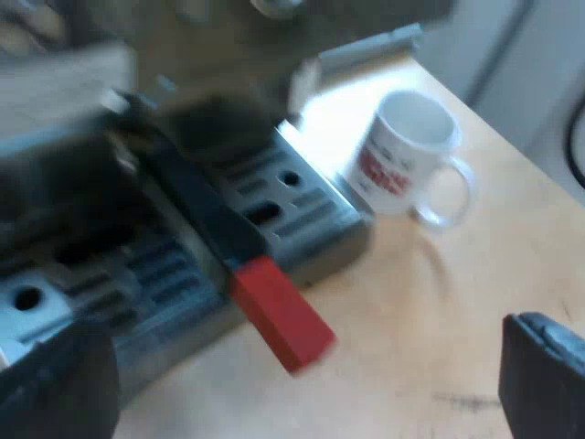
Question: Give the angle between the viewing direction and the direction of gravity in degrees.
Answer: 41°

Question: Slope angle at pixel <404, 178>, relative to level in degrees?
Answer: 78°

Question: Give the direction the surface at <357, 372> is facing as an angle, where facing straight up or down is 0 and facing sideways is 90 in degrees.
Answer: 0°

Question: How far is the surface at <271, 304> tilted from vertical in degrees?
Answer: 87°

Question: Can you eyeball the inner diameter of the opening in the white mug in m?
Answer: 0.069 m

